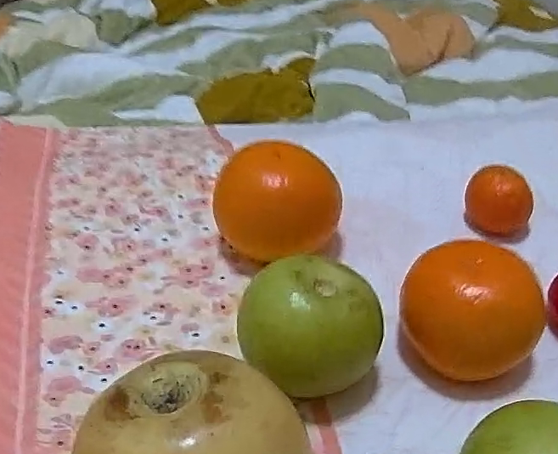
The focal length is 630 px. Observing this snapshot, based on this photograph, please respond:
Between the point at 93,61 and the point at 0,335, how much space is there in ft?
2.239

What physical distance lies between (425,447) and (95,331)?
5.62 inches

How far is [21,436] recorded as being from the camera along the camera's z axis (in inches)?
8.44

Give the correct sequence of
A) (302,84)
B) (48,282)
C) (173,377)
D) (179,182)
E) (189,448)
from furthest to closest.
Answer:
(302,84) → (179,182) → (48,282) → (173,377) → (189,448)

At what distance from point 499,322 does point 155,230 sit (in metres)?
0.173

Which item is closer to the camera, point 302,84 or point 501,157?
point 501,157

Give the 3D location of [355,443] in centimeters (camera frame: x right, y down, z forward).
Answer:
(2.9, 7.6, 21.9)

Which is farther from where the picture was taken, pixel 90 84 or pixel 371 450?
pixel 90 84

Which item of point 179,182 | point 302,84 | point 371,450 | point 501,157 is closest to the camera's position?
point 371,450

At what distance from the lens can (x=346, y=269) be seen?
9.10 inches

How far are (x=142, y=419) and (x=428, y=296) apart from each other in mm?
120

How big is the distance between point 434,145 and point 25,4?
1.011 meters

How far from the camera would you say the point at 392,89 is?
32.39 inches

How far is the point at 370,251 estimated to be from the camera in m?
0.304

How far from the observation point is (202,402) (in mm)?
161

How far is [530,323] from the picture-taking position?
0.750 feet

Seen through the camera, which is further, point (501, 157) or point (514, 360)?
point (501, 157)

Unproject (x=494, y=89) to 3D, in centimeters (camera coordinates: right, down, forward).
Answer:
(32.7, -21.0, 90.1)

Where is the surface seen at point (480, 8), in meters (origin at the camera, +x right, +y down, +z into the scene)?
(0.391, -0.417, 1.115)

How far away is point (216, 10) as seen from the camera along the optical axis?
1.109m

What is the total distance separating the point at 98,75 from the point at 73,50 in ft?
0.225

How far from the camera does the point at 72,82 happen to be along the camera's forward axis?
2.787ft

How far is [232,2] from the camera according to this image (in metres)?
1.149
